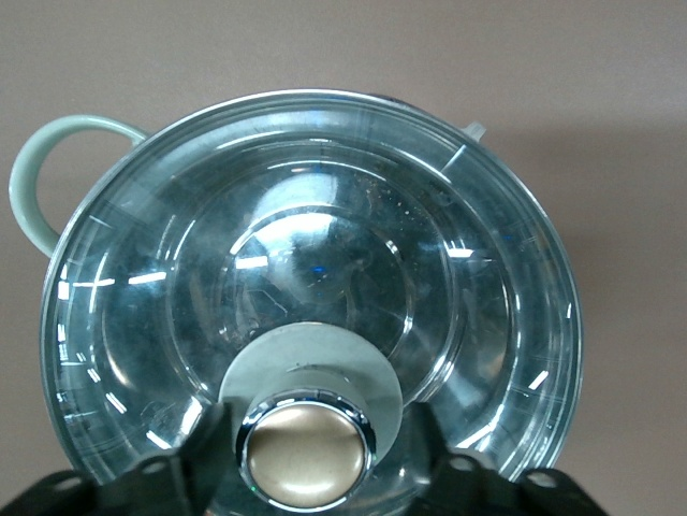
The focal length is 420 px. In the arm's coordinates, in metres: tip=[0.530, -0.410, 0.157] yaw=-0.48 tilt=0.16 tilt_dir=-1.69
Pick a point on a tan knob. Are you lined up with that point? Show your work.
Tan knob: pixel (306, 460)
Where the gripper would land: (320, 420)
Gap right in the image ≈ -0.004 m
Gap up in the image ≈ 0.005 m (as if seen from straight overhead; perspective puts the point's pixel below the landing spot)
Image right, in the arm's axes = (cos(yaw), sin(yaw)) = (cos(-0.48), sin(-0.48)) = (0.887, -0.462)
Image up, in the arm's axes = (-sin(yaw), cos(yaw)) = (0.462, 0.887)
Move = gap right · image right + gap up · image up = -0.004 · (0.887, -0.462) + 0.005 · (0.462, 0.887) = (-0.001, 0.006) m
Goal = tip + move = (0.530, -0.410) + (-0.001, 0.006) = (0.529, -0.404) m
Distance to move = √((-0.001)² + 0.006²) = 0.006 m
Lined up (within 0.02 m)? 0.006 < 0.02, so yes
